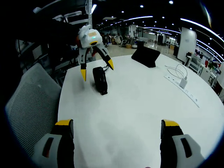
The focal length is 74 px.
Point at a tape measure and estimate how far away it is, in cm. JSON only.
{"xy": [100, 79], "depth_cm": 27.4}
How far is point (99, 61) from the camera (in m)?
0.60
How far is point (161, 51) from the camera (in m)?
3.86
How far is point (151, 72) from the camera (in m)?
0.42
